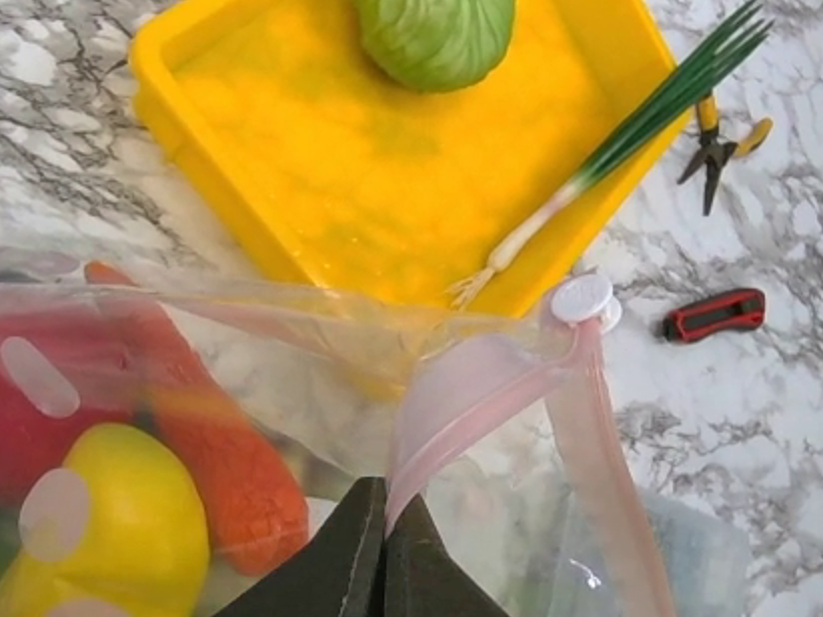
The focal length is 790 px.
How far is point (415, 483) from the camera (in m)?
0.13
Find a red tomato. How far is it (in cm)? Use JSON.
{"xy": [3, 401], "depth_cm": 25.5}
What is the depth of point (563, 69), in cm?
60.8
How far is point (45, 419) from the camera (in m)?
0.26
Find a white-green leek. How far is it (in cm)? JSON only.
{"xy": [623, 129], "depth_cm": 56.6}
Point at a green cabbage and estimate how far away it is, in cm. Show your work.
Location: (437, 1)
Endpoints: (355, 7), (515, 7)
Apparent size = 515 - 355 = 160 px
Physical size ≈ 9.7 cm
Depth = focal length · physical size / apparent size = 790 · 9.7 / 160 = 47.9 cm
